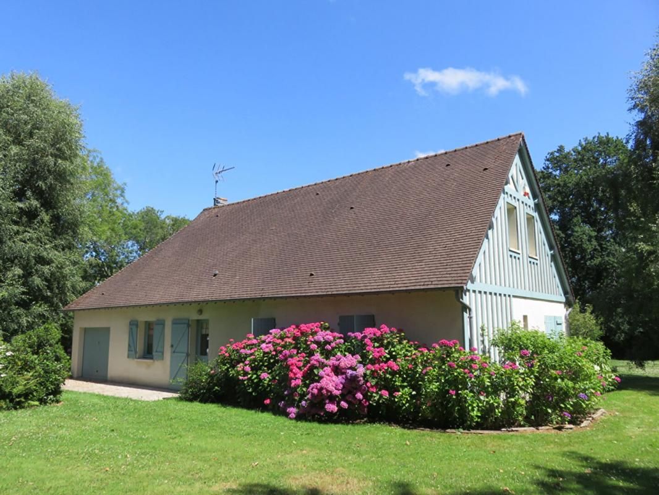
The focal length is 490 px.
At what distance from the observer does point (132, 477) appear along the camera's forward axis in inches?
227

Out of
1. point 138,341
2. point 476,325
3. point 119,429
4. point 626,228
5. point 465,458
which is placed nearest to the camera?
point 465,458

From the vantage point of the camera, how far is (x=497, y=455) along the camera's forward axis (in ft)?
22.6

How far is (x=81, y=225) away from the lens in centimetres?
2261

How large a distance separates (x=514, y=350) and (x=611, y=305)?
14.2 meters

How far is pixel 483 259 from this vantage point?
11336 mm

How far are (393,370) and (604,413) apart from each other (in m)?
5.08

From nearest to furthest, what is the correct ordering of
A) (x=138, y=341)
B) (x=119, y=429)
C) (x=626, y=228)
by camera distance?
(x=119, y=429) < (x=138, y=341) < (x=626, y=228)

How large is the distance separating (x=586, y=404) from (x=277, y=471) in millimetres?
6418

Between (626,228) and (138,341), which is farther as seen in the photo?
(626,228)

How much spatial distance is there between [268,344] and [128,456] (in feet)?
16.6

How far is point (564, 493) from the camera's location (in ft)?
17.3

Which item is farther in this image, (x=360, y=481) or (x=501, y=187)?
(x=501, y=187)

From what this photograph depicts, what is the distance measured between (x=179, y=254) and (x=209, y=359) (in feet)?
18.2

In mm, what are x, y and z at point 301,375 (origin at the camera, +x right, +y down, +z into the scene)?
(-575, 2682, 10148)

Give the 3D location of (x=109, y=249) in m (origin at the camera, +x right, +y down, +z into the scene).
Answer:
(-15.89, 0.11, 35.09)

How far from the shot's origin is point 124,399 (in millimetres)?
12555

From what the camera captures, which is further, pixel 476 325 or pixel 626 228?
pixel 626 228

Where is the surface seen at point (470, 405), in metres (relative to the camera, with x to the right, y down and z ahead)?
(2.48, 2.79, 8.57)

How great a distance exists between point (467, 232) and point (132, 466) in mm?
8223

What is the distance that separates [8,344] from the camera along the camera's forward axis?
12148 millimetres

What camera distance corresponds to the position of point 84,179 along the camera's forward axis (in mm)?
25547

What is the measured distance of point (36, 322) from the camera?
64.7ft
